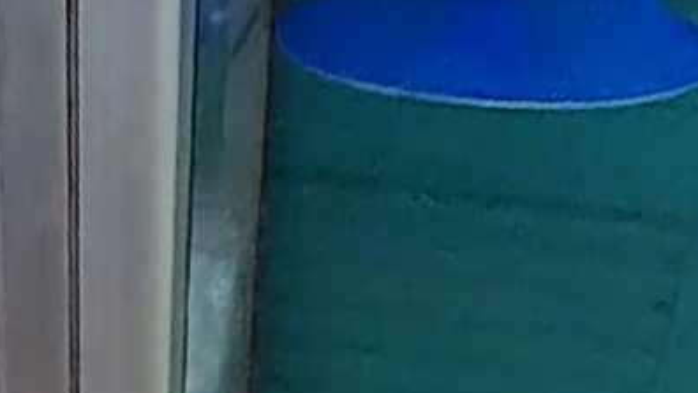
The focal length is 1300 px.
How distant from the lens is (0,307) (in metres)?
0.436

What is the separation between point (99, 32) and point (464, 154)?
16.14 inches

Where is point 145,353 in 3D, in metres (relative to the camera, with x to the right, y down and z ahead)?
(-0.068, 0.053, 0.438)

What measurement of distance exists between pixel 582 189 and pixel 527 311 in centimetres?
10.4

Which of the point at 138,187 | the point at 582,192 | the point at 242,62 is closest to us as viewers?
the point at 138,187

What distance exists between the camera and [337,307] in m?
0.852

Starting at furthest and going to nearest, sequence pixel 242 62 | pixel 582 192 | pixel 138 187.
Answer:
pixel 582 192 → pixel 242 62 → pixel 138 187

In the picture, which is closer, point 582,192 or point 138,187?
point 138,187

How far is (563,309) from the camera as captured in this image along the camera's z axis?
0.850 m

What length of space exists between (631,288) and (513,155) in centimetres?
13.6

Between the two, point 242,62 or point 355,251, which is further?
point 355,251

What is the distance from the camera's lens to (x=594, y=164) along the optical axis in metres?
0.772

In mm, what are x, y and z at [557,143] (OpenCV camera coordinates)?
(122, -31, 758)

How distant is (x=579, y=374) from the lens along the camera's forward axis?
86.6 cm

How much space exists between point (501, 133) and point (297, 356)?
0.231 meters

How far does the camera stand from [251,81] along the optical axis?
639 millimetres

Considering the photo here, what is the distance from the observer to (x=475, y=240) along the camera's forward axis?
815 mm

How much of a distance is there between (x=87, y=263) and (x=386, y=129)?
1.073 feet

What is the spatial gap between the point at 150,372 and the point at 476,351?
46.0 centimetres

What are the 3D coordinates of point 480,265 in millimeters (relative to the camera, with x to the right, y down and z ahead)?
(84, 44, 827)

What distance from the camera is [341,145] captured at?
733 mm

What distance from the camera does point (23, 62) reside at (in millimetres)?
523

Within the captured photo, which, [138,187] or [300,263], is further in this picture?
[300,263]
